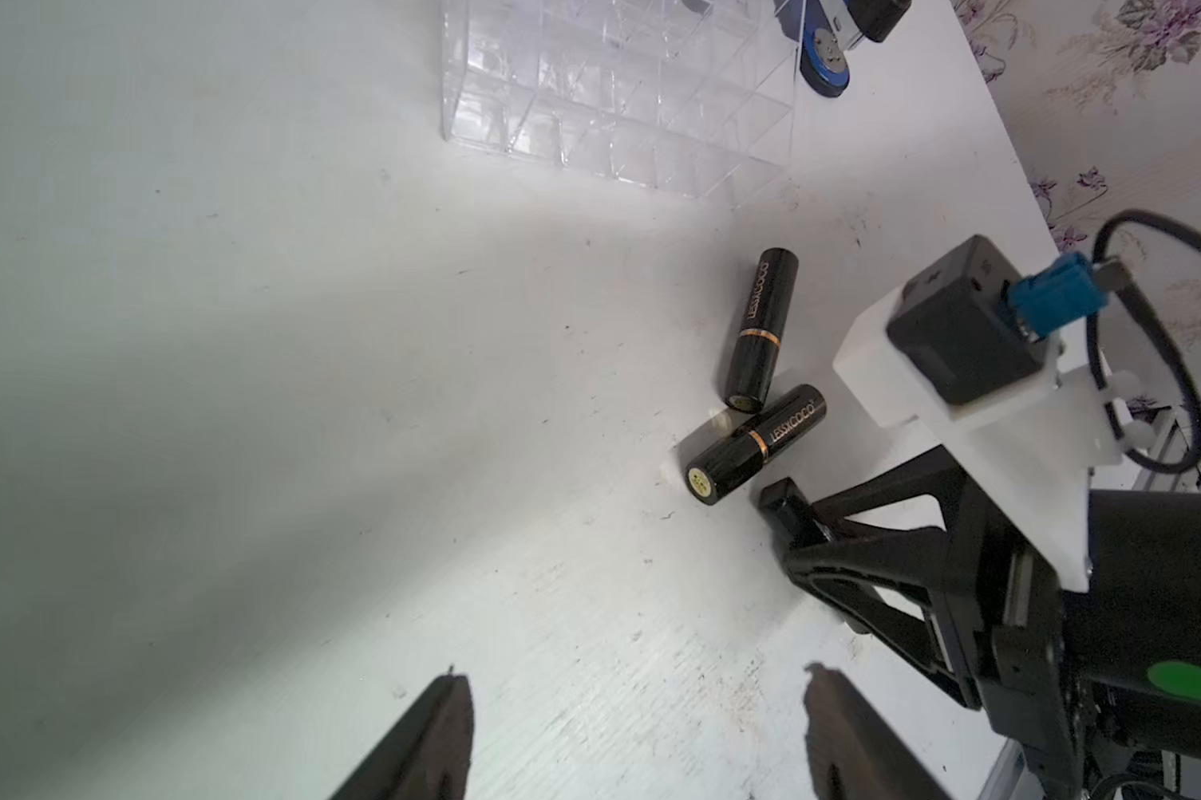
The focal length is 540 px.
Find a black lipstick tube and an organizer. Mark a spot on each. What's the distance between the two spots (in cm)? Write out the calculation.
Black lipstick tube: pixel (767, 309), depth ~ 25.1 cm
Organizer: pixel (623, 33), depth ~ 26.0 cm
Difference across the image ~ 14.3 cm
Depth difference = 26.0 - 25.1 = 0.9 cm
Distance = sqrt(difference across the image**2 + depth difference**2) = sqrt(14.3**2 + 0.9**2) = 14.3 cm
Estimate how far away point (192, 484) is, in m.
0.148
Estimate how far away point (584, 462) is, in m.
0.208
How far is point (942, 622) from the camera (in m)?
0.174
